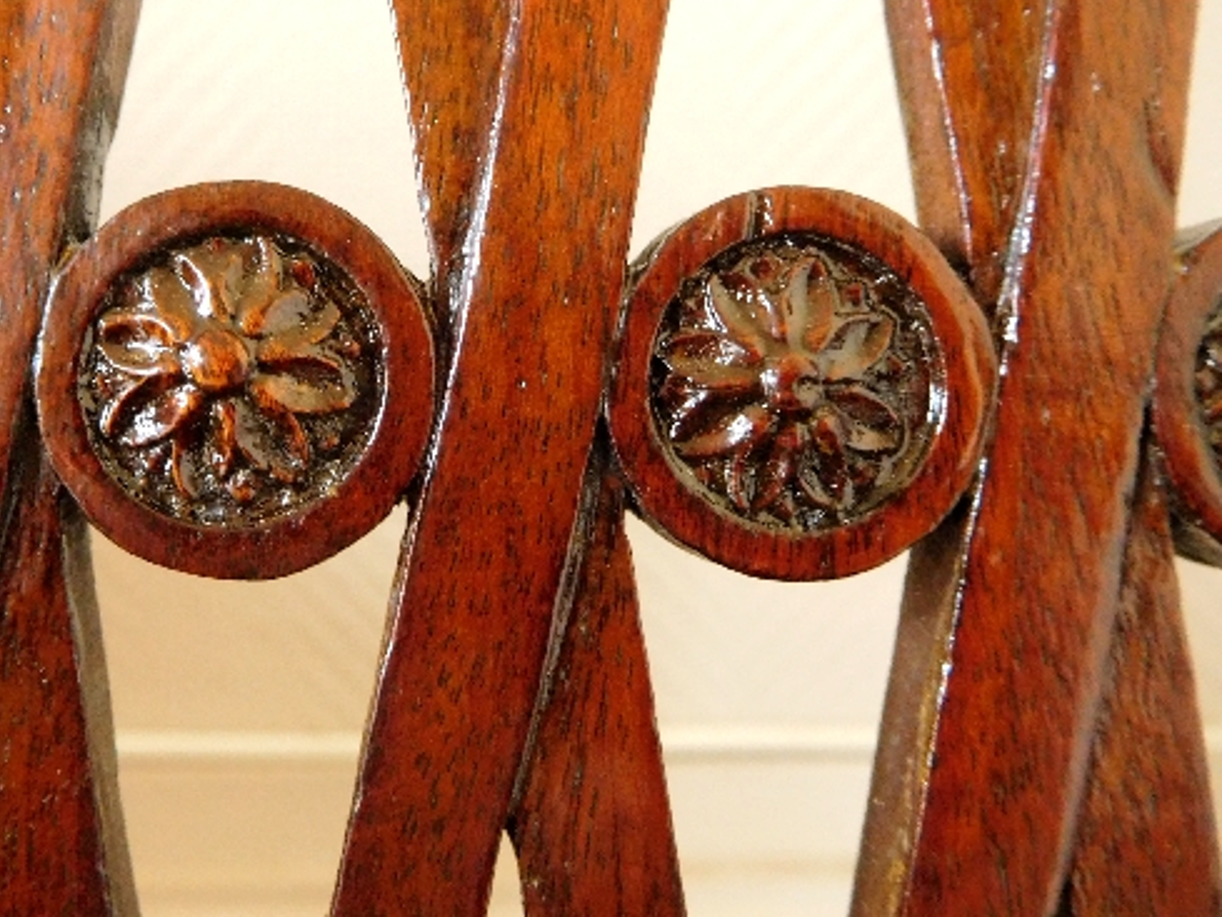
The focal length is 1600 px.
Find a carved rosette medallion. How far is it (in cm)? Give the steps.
Pixel: (231, 381)
Opposite edges: (93, 446), (371, 311)
Span in pixels = sqrt((371 - 93)^2 + (446 - 311)^2) = 309 px
Real span: about 3.4 cm
Distance from the camera = focal length * real span / span in pixels = 1600 * 3.4 / 309 = 17.6 cm
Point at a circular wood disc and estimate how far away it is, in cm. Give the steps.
Pixel: (236, 378)
Opposite edges: (86, 248), (386, 513)
Span in pixels = sqrt((386 - 86)^2 + (513 - 248)^2) = 400 px
Real span: about 4.5 cm
Distance from the camera = focal length * real span / span in pixels = 1600 * 4.5 / 400 = 18.0 cm
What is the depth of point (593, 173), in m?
0.184
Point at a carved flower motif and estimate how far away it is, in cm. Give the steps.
Pixel: (788, 386)
Opposite edges: (723, 266), (855, 510)
Span in pixels = sqrt((855 - 723)^2 + (510 - 266)^2) = 277 px
Real span: about 3.2 cm
Distance from the camera = focal length * real span / span in pixels = 1600 * 3.2 / 277 = 18.5 cm
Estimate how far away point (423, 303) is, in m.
0.184
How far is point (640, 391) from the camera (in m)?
0.180
